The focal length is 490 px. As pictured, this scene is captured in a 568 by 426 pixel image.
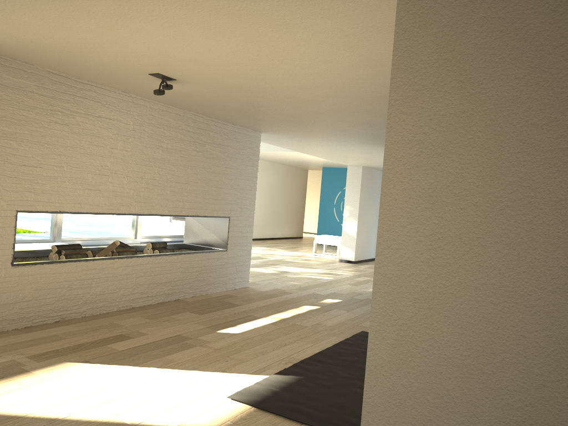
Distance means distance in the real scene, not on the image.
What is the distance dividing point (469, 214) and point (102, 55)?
2.62 m

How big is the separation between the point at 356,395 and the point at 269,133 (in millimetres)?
3924

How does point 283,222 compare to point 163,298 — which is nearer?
point 163,298

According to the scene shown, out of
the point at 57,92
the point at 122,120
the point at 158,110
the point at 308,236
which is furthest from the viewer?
the point at 308,236

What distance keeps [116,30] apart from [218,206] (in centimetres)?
308

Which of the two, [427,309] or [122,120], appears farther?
[122,120]

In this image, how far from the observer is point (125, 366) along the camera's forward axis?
10.1ft

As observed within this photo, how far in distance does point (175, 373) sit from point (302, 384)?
79 centimetres

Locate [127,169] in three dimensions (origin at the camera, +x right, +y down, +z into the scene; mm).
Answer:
(-1404, -335, 4422)

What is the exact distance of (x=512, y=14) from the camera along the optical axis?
143 centimetres

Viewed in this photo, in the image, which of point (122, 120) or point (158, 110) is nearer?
point (122, 120)

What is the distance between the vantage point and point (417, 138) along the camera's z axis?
1563mm

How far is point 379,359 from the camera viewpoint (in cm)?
160

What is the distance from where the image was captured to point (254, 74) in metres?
3.33

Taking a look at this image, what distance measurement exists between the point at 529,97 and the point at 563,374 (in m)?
0.77

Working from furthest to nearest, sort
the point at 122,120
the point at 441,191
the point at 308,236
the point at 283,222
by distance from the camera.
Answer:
the point at 308,236
the point at 283,222
the point at 122,120
the point at 441,191

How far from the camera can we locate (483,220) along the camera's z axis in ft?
4.77

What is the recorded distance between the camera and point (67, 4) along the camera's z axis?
2.33 m

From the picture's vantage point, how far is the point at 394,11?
2095mm

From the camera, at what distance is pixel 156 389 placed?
2751mm

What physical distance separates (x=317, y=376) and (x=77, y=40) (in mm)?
2520

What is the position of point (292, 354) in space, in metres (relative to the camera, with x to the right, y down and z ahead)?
(0.06, 1.08, 3.60)

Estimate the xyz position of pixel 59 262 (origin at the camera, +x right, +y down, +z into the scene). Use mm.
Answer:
(-1789, 441, 3912)
